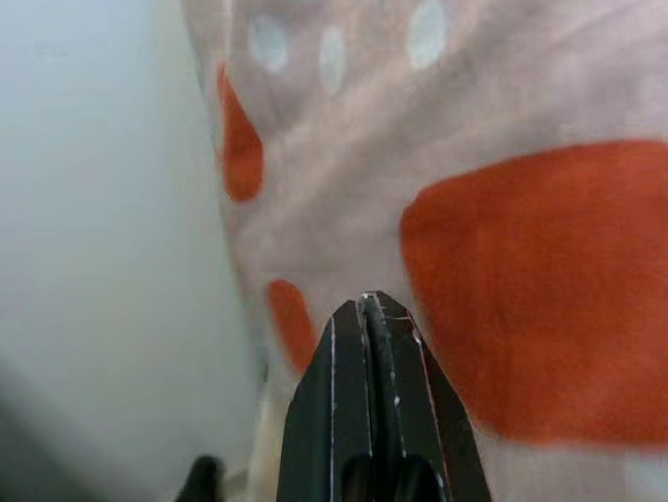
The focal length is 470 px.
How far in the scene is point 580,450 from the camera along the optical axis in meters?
0.094

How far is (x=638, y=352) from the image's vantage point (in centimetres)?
8.5

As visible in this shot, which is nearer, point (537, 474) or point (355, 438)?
point (355, 438)

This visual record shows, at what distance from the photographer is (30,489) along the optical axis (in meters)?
0.867

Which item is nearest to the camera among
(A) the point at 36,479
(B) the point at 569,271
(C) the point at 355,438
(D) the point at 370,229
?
(C) the point at 355,438

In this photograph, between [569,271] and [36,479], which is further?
[36,479]

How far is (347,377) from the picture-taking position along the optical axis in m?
0.078

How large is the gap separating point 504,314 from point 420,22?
0.065 m

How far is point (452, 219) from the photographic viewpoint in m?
0.104

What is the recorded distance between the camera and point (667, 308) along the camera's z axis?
8.2 centimetres

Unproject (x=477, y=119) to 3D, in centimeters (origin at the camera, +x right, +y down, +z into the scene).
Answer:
(2.9, -2.7, 9.5)

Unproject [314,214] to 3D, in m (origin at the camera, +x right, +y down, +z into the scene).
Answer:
(-0.005, -0.010, 0.132)

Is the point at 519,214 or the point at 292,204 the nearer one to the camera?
the point at 519,214

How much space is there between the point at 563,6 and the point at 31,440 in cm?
103.5

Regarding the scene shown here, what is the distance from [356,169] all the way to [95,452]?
0.943 m

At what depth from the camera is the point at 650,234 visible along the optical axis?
0.082 m

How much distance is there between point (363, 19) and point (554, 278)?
7.6 centimetres

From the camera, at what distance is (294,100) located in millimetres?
136

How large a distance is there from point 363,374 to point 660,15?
0.250 ft

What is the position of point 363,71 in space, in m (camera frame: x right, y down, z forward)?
(0.007, -0.045, 0.118)

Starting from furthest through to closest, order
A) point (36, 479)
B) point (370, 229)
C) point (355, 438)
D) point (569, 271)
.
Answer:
point (36, 479)
point (370, 229)
point (569, 271)
point (355, 438)

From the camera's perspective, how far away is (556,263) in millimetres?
91
